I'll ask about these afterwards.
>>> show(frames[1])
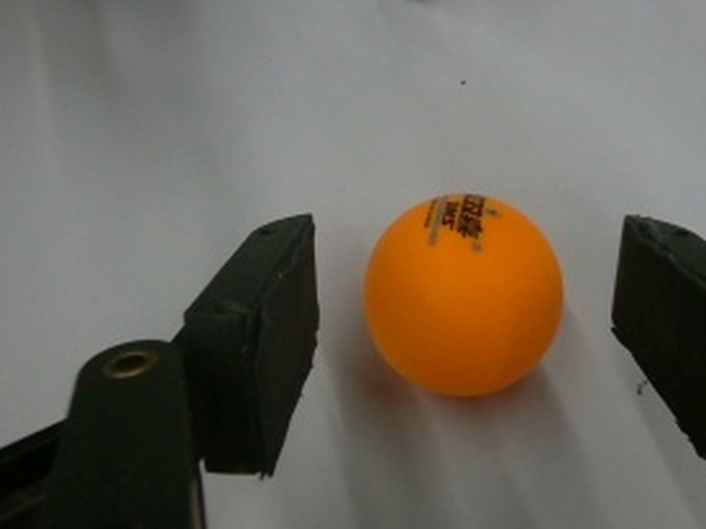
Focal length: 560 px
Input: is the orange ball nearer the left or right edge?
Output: right
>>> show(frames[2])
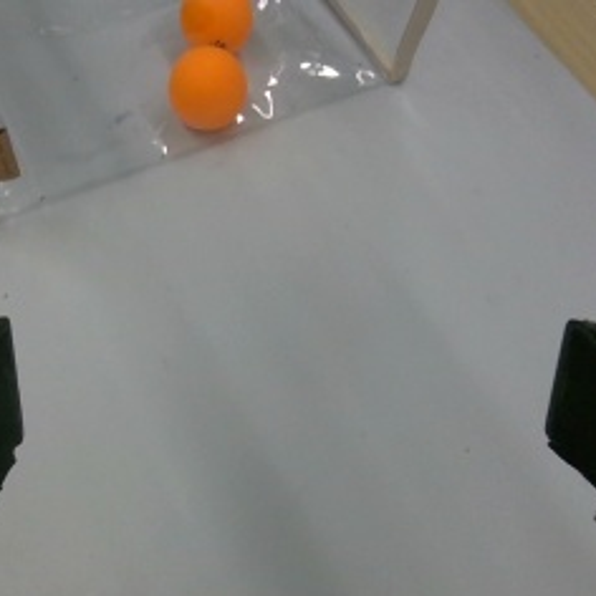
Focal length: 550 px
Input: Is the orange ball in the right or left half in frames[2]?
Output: left
